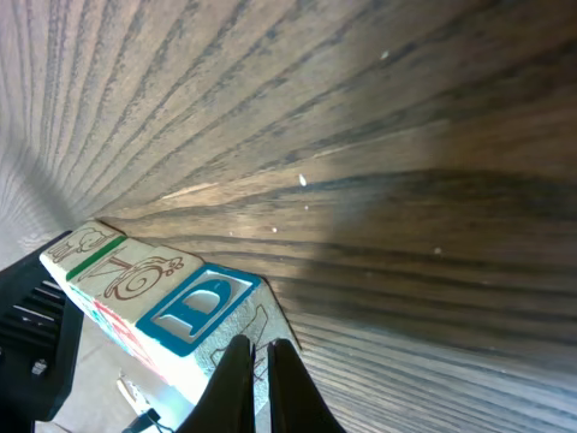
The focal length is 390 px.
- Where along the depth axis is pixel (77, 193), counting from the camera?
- ~17.9 cm
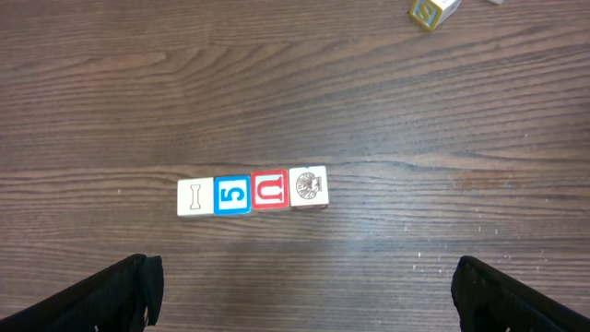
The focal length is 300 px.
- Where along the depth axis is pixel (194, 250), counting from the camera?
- ~26.0 cm
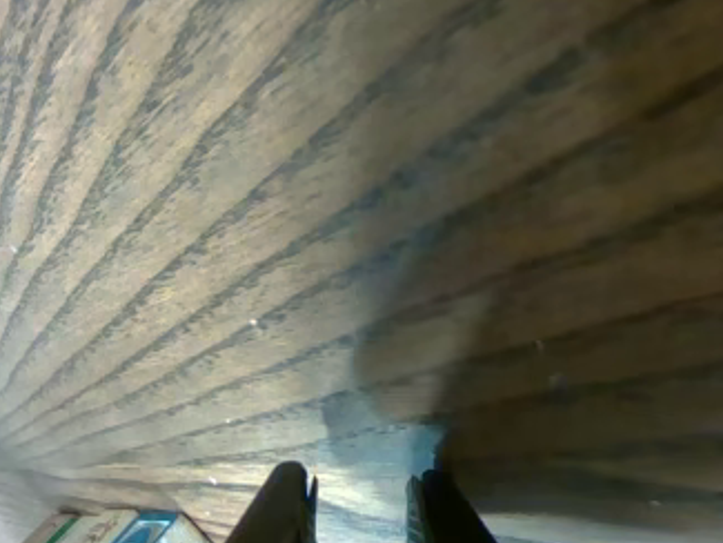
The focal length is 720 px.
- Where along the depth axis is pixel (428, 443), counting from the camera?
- ~9.3 cm
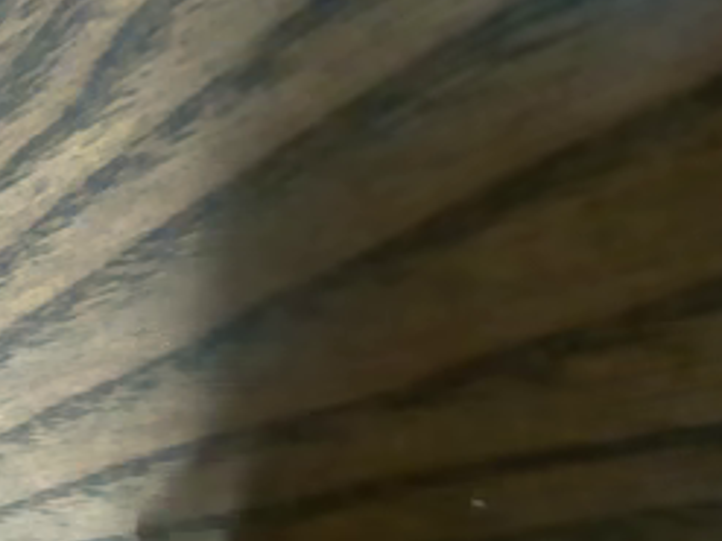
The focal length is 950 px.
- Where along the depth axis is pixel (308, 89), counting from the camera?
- ~6.1 cm
